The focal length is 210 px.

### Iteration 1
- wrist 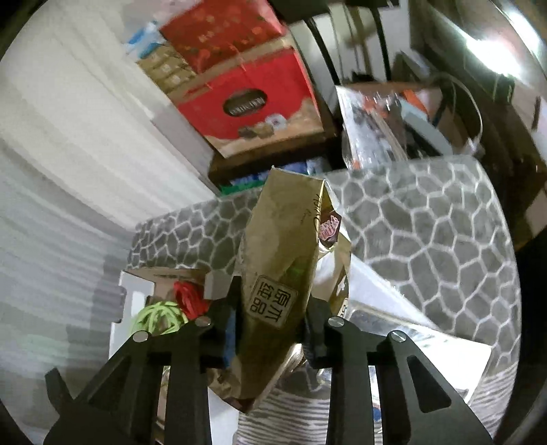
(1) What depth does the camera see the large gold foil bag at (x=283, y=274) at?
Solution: 9.1 cm
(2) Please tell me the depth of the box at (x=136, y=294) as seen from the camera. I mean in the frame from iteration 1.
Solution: 24.5 cm
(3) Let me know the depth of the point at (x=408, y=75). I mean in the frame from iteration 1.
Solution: 52.0 cm

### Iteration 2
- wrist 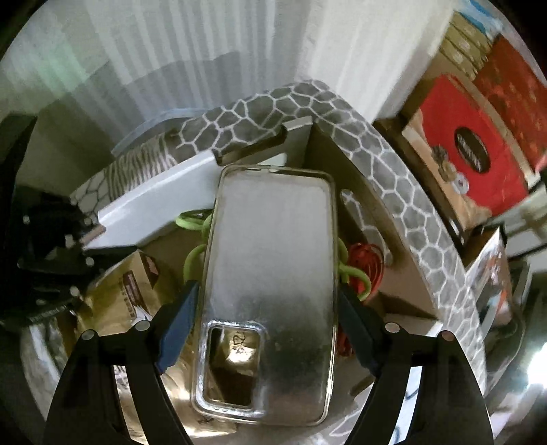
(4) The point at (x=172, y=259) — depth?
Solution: 15.5 cm
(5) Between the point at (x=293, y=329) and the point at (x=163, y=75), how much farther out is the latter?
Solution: 19.4 cm
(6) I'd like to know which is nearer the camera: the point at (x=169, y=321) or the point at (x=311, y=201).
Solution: the point at (x=169, y=321)
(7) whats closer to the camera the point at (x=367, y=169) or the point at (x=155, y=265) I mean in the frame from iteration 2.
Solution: the point at (x=155, y=265)
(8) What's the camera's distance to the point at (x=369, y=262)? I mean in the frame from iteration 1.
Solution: 17.5 cm
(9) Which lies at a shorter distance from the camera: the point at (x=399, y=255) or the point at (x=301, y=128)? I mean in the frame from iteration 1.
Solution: the point at (x=399, y=255)
